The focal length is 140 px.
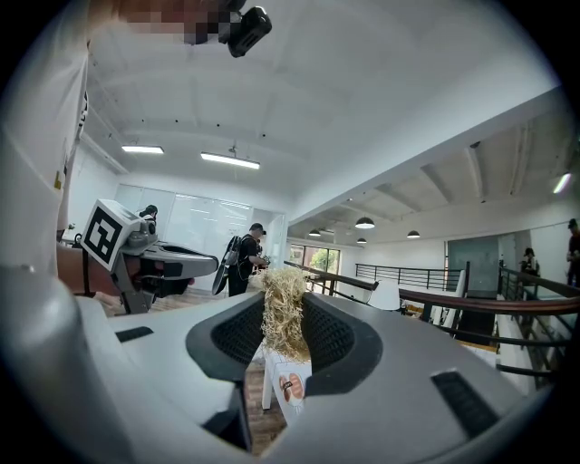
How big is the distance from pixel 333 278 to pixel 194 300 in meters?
2.81

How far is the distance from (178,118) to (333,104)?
322.8cm

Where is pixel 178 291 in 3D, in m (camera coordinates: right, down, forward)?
(-0.166, 0.097, 0.168)

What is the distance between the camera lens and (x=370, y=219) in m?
3.21

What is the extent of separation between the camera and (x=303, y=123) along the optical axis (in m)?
2.37

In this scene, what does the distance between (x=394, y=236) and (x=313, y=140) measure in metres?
5.29

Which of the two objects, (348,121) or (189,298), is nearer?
(348,121)

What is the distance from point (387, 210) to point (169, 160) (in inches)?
301.04

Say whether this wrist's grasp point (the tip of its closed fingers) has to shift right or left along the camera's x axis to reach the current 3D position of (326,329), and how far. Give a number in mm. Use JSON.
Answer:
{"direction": "right", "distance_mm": 30}

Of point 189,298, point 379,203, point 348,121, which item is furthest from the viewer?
point 379,203

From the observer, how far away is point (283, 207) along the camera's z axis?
3898mm

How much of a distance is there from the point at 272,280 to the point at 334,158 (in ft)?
8.51

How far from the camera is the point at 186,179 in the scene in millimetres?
3178

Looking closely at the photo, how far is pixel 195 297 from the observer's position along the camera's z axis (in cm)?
252.2

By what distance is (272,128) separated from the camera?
100.85 inches

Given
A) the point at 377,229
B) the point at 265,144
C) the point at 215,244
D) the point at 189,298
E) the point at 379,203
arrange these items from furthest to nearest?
the point at 377,229 → the point at 379,203 → the point at 215,244 → the point at 265,144 → the point at 189,298

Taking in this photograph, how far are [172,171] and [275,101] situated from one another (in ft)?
10.81

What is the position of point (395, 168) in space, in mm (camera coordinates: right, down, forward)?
(1087, -605, 1102)

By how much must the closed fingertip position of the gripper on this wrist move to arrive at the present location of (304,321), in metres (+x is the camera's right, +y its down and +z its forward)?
(0.020, 0.017, -0.015)

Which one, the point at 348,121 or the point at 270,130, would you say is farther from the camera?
the point at 270,130

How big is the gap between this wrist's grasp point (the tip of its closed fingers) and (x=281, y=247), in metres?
3.80

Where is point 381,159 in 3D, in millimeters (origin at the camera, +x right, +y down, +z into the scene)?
(1045, -755, 1246)

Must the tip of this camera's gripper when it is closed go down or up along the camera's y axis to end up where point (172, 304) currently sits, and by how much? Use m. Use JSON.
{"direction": "down", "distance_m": 1.418}

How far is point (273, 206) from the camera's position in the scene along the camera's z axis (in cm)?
381.7

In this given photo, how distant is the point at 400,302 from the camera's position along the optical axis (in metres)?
0.65

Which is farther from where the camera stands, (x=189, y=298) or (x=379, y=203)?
(x=379, y=203)

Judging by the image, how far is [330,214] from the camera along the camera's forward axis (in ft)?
19.27
